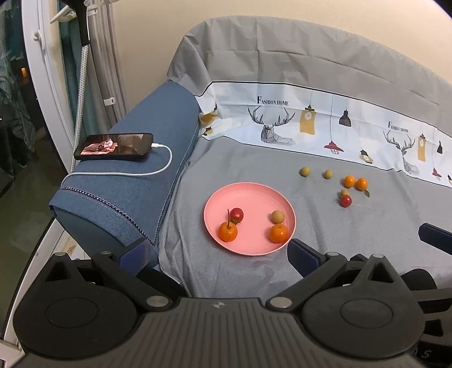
What's the actual width across the pink plate?
A) 201 mm
B) 104 mm
C) 387 mm
D) 746 mm
-> A) 201 mm
What's the camera depth reading for the yellow-green fruit seen at (276, 215)?
A) 449 mm
B) 869 mm
-> A) 449 mm
